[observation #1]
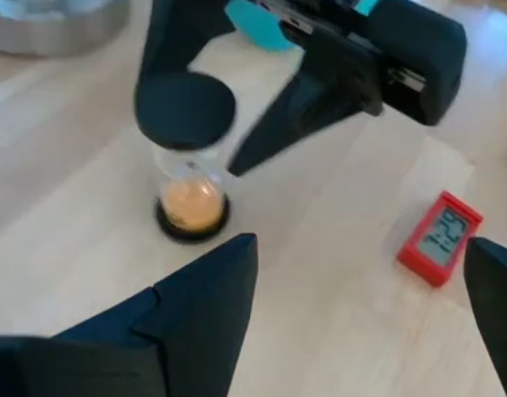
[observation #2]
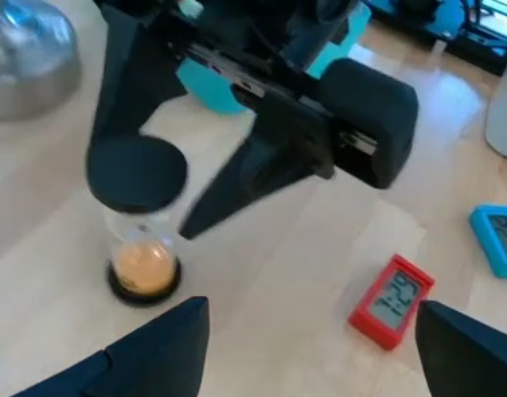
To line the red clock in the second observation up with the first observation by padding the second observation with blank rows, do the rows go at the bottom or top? Bottom.
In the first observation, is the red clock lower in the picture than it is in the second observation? No.
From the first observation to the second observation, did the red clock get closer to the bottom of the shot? Yes.
